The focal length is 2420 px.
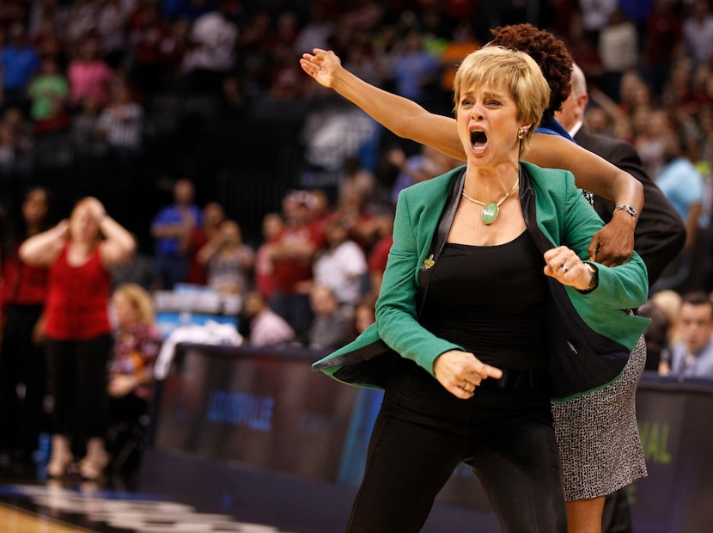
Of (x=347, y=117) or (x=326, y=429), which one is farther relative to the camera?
(x=347, y=117)

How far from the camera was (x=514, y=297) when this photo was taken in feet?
21.4

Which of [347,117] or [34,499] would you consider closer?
[34,499]

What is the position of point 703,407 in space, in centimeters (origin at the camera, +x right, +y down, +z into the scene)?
(159, 64, 1107)

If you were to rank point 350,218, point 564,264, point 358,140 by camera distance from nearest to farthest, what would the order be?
point 564,264 → point 350,218 → point 358,140

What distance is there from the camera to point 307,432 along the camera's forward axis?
586 inches

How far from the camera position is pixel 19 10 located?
40.7 metres

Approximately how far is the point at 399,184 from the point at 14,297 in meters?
5.39

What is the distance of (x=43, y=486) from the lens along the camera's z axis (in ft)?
57.5

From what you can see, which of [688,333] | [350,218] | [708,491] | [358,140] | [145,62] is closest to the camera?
[708,491]

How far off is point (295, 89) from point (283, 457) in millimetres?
17485

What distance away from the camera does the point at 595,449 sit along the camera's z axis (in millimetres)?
7445

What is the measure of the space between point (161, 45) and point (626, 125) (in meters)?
16.3

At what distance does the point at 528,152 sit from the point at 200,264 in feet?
64.2

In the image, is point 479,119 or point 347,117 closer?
point 479,119

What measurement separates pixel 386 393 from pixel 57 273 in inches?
472

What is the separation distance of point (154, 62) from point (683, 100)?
14.6 metres

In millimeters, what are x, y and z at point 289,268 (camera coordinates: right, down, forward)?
(-635, 20, 23062)

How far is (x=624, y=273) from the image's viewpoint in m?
6.27

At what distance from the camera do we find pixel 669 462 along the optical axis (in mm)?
11234

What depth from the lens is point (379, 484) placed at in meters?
6.59

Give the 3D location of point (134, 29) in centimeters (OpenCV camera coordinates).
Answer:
(-344, -367, 3747)

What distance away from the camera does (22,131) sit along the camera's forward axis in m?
35.7
